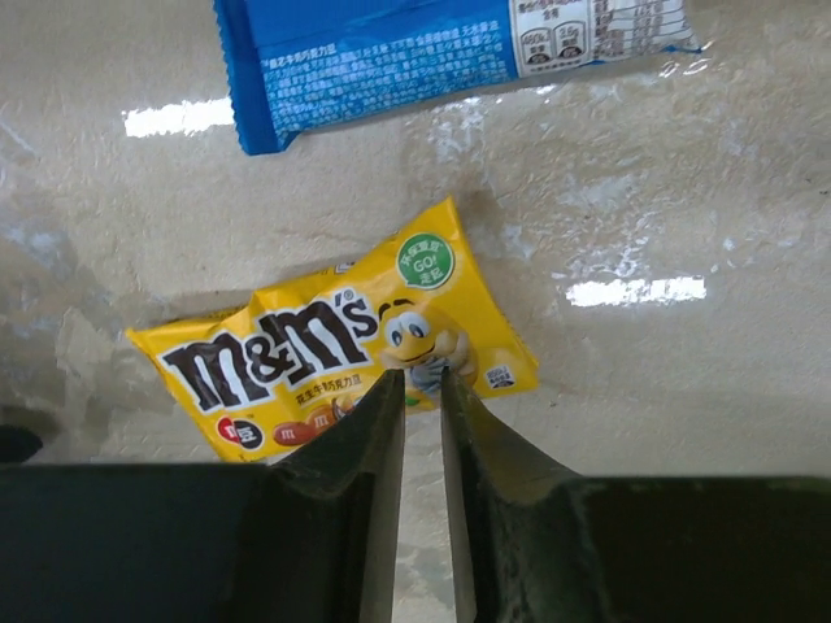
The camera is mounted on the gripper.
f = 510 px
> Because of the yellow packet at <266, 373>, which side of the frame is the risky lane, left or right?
left
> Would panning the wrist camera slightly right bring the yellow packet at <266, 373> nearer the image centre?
no
